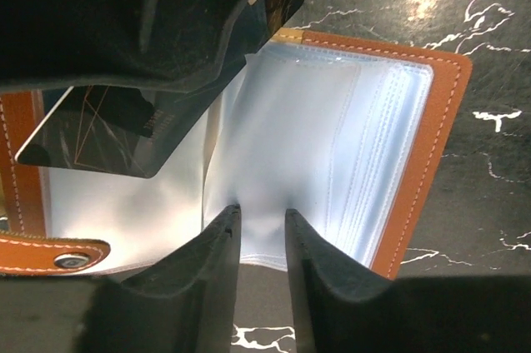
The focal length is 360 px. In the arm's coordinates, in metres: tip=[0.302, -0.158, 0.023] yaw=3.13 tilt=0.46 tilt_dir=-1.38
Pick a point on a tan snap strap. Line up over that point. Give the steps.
Tan snap strap: pixel (7, 251)
Spot straight below the gripper: (262, 208)
Error right in the picture ≈ -0.064 m
Error up in the picture ≈ 0.017 m, after correcting for the viewing angle (in raw pixels, the point is below the landing spot)
Picture right, in the arm's axes = (cos(yaw), sin(yaw)) = (cos(3.13), sin(3.13)) = (-1.000, 0.012)
Picture up, in the arm's axes = (-sin(yaw), cos(yaw)) = (-0.012, -1.000)
Move = error right × picture right + error up × picture up = -0.064 × (-1.000, 0.012) + 0.017 × (-0.012, -1.000) = (0.064, -0.018) m
Goal = tip + move = (0.302, -0.158) + (0.064, -0.018) = (0.366, -0.176) m
Distance to move = √(0.064² + (-0.018)²) = 0.066 m
Lined up before moving (within 0.02 m)? 0.066 ≥ 0.02, so no
